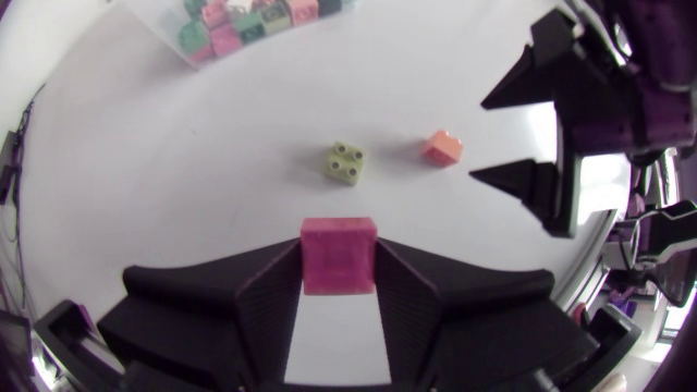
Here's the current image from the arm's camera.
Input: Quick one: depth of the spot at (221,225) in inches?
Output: 8.7 in
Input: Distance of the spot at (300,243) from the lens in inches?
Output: 3.9 in
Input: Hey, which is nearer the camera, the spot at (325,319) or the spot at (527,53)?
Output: the spot at (527,53)
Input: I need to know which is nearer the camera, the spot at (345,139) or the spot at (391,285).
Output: the spot at (391,285)
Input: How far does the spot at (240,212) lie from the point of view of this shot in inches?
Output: 8.9 in
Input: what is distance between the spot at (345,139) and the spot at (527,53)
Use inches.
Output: 7.6 in
